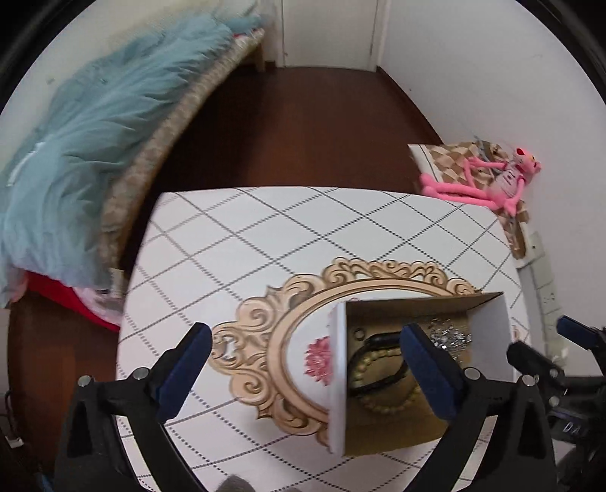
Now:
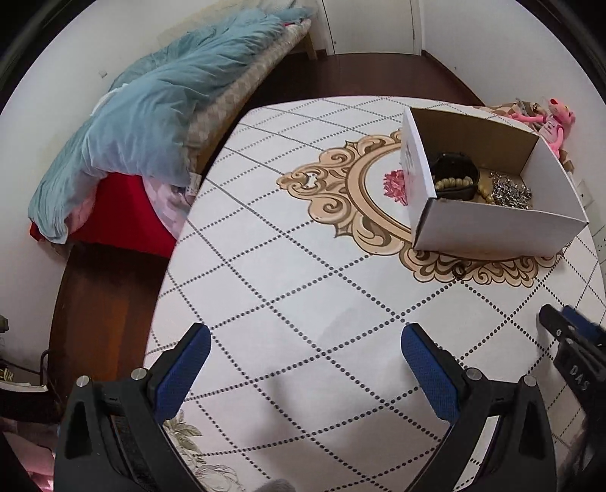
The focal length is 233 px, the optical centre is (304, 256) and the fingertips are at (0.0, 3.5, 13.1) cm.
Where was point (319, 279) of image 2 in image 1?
[248, 451]
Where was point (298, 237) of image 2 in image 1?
[225, 414]
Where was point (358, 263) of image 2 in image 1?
[279, 441]
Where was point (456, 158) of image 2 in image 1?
[386, 340]
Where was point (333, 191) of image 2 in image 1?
[253, 367]
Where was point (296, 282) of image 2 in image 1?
[230, 452]
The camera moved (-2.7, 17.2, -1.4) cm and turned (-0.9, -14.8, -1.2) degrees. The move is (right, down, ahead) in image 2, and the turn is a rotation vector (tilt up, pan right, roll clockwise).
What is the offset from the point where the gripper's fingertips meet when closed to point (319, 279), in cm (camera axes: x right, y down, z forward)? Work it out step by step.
Same point in image 1: (248, 451)
Lens distortion: too large to triangulate
Estimated depth ≈ 19.1 cm
Right of the camera = (x − centre x) × depth ÷ focal length = (319 − 304) × 19.1 ÷ 233 = 1.2 cm
Down from the camera = (y − centre y) × depth ÷ focal length = (279 − 256) × 19.1 ÷ 233 = 1.9 cm
From the fingertips = (right, down, depth) − fingertips = (1.2, 1.9, 19.1) − (0.0, 3.5, 13.1) = (1.2, -1.6, 6.0) cm
Between the fingers? no
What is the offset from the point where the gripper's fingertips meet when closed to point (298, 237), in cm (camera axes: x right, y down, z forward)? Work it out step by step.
Same point in image 1: (225, 414)
Lens distortion: too large to triangulate
Estimated depth ≈ 21.4 cm
Right of the camera = (x − centre x) × depth ÷ focal length = (298 − 304) × 21.4 ÷ 233 = -0.6 cm
Down from the camera = (y − centre y) × depth ÷ focal length = (237 − 256) × 21.4 ÷ 233 = -1.7 cm
From the fingertips = (right, down, depth) − fingertips = (-0.6, -1.7, 21.4) − (0.0, 3.5, 13.1) = (-0.6, -5.2, 8.3) cm
Between the fingers? no
